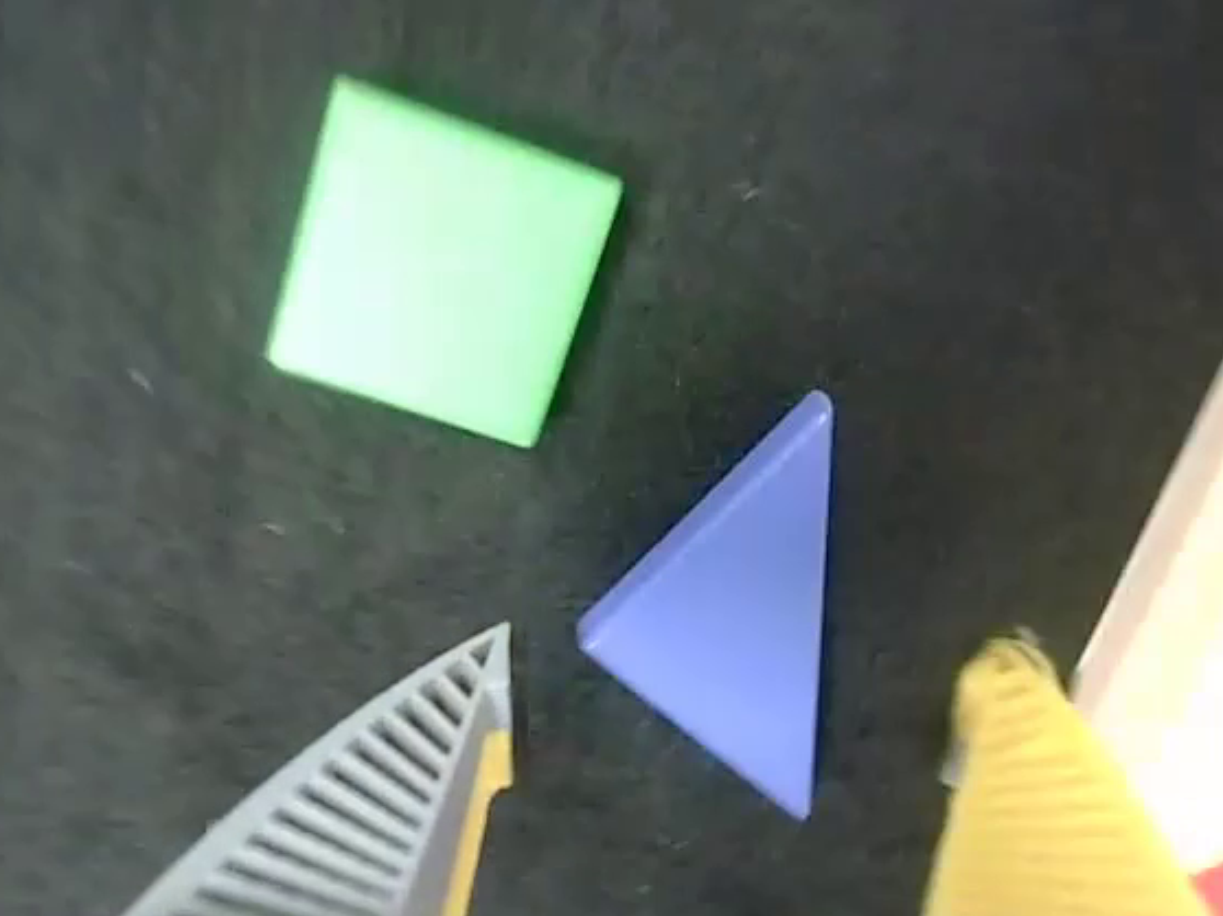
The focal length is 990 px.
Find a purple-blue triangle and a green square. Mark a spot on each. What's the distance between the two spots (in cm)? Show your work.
Purple-blue triangle: at (733, 612), depth ≈ 13.7 cm
Green square: at (443, 259), depth ≈ 11.6 cm
Offset across the image ≈ 5.7 cm
Depth offset = 13.7 - 11.6 = 2.1 cm
Distance = √(offset across the image² + depth offset²) = √(5.7² + 2.1²) = 6.1 cm
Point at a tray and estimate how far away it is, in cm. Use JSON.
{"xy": [1215, 586], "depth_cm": 13.8}
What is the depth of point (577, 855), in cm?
15.8
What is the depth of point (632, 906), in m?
0.16
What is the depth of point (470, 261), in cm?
11.6
